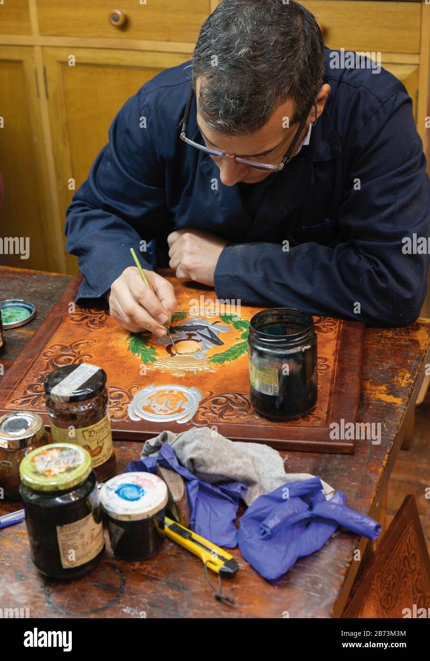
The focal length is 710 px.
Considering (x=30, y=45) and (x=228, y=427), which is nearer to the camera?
(x=228, y=427)

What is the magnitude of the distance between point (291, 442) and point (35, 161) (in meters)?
2.40

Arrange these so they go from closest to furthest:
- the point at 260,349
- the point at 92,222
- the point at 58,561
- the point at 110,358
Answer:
the point at 58,561 → the point at 260,349 → the point at 110,358 → the point at 92,222

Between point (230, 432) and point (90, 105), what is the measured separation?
2146 mm

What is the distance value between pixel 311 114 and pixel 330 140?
6.3 inches

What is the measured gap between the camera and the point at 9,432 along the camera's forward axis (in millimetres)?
1114

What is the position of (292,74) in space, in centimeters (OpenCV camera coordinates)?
(15, -48, 135)

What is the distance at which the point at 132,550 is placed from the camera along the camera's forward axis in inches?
39.8

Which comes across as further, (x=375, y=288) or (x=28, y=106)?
(x=28, y=106)

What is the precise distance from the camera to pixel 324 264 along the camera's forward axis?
5.41ft

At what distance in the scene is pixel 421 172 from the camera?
5.34 feet

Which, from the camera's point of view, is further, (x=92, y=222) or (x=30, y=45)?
(x=30, y=45)

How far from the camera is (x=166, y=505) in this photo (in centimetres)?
102

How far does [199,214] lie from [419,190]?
53 centimetres

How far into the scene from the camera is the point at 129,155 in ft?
5.95

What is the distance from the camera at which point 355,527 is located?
1035mm

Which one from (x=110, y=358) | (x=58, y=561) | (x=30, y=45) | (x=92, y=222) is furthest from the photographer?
(x=30, y=45)

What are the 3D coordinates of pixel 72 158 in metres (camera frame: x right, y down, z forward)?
(-0.63, -0.76, 3.15)

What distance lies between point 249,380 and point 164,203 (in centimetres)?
74

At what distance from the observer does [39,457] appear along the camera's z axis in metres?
0.97

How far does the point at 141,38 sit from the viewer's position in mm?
2797

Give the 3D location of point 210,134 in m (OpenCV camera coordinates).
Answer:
(-0.01, -0.39, 1.41)

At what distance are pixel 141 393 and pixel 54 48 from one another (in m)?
2.10
